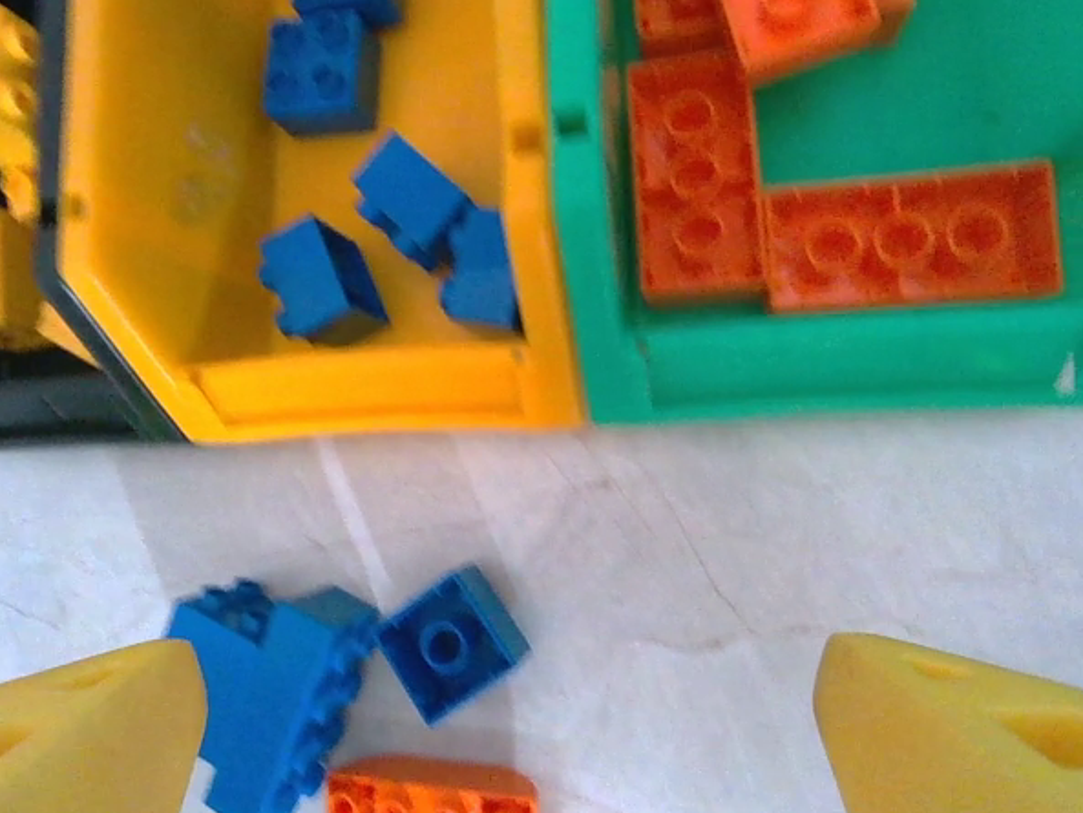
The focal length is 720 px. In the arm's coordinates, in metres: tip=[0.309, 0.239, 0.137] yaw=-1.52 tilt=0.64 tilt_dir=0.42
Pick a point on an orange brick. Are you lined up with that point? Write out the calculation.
Orange brick: at (968, 236)
Spot straight below the gripper: (614, 574)
Gap right in the picture ≈ 0.091 m
Gap up in the picture ≈ 0.084 m
Picture right, in the arm's axes = (cos(yaw), sin(yaw)) = (cos(-1.52), sin(-1.52)) = (0.051, -0.999)
Picture up, in the arm's axes = (-sin(yaw), cos(yaw)) = (0.999, 0.051)
Move = gap right × picture right + gap up × picture up = 0.091 × (0.051, -0.999) + 0.084 × (0.999, 0.051) = (0.089, -0.087) m
Target = tip + move = (0.309, 0.239) + (0.089, -0.087) = (0.398, 0.152) m
Distance to move = √(0.089² + (-0.087)²) = 0.124 m
Lined up (within 0.02 m)? 0.124 ≥ 0.02, so no
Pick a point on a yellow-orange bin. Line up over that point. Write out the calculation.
Yellow-orange bin: at (181, 174)
Spot straight below the gripper: (614, 574)
Gap right in the picture ≈ -0.112 m
Gap up in the picture ≈ 0.115 m
Picture right, in the arm's axes = (cos(yaw), sin(yaw)) = (cos(-1.52), sin(-1.52)) = (0.051, -0.999)
Picture up, in the arm's axes = (-sin(yaw), cos(yaw)) = (0.999, 0.051)
Move = gap right × picture right + gap up × picture up = -0.112 × (0.051, -0.999) + 0.115 × (0.999, 0.051) = (0.109, 0.118) m
Target = tip + move = (0.309, 0.239) + (0.109, 0.118) = (0.418, 0.357) m
Distance to move = √(0.109² + 0.118²) = 0.161 m
Lined up before moving (within 0.02 m)? 0.161 ≥ 0.02, so no
